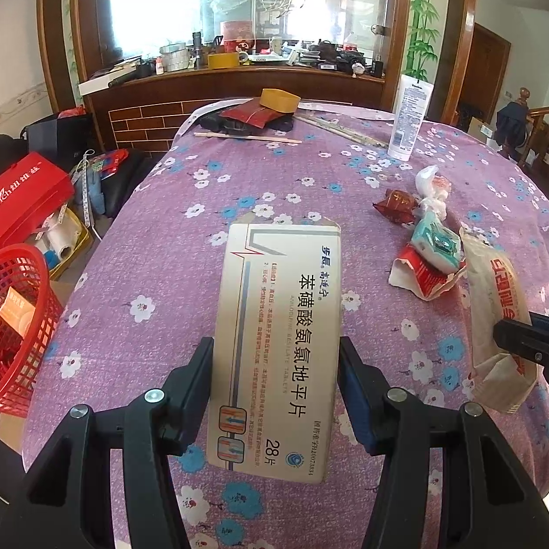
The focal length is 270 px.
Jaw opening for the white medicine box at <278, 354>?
4.9 cm
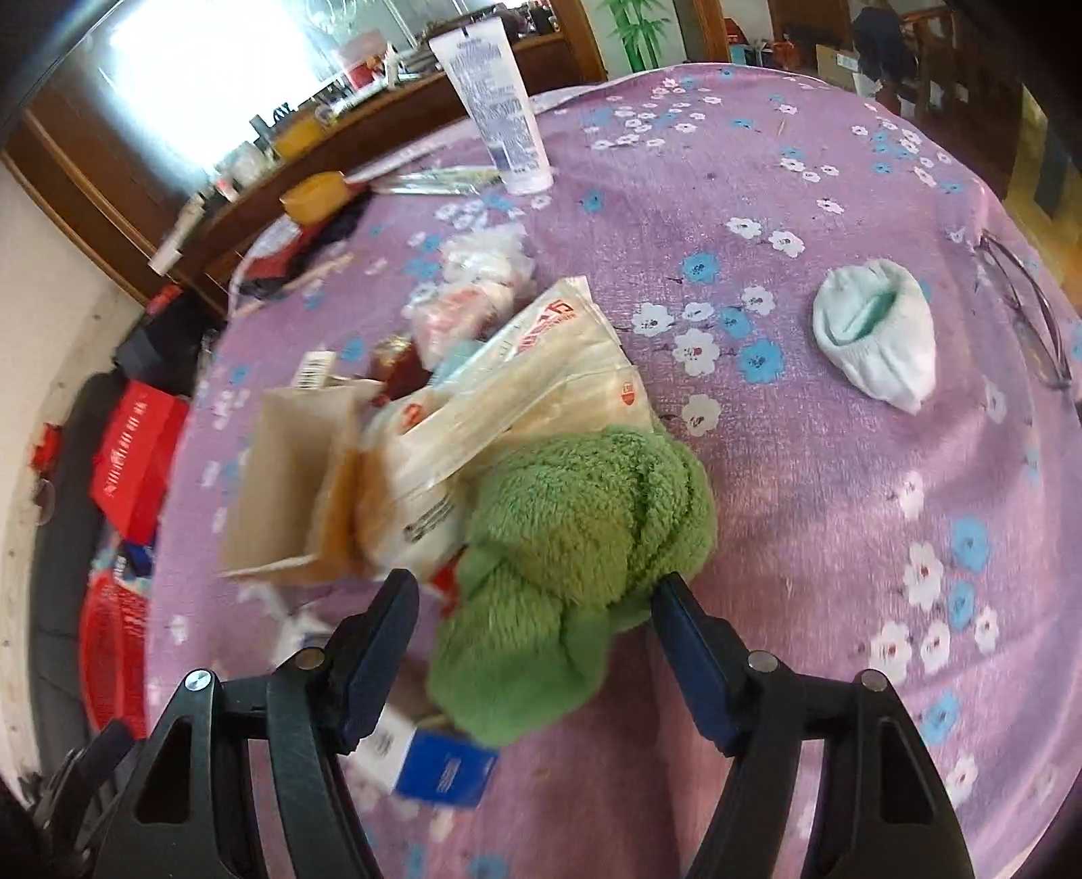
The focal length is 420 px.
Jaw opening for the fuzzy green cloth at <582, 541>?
6.2 cm
